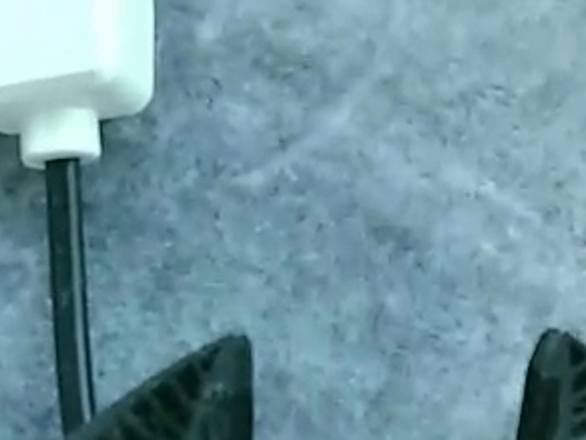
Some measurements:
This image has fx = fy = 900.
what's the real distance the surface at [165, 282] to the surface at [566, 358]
About 0.064 m.
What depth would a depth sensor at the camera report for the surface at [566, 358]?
About 0.116 m.
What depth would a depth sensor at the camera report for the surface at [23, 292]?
About 0.146 m.
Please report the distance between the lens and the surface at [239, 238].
About 0.149 m.
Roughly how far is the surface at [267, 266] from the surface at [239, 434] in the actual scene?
About 0.036 m.
